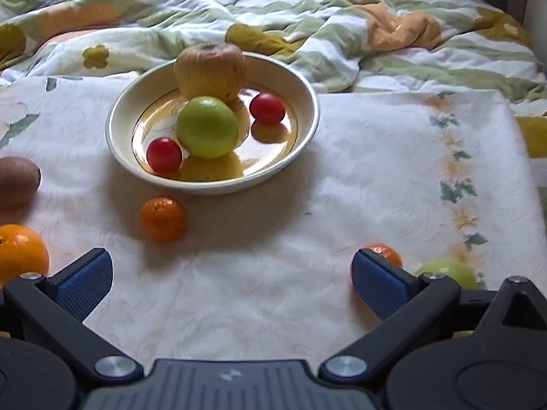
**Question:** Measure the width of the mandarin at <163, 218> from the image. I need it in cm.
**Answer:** ~3.5 centimeters

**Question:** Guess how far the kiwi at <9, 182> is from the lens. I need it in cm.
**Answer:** ~31.6 centimeters

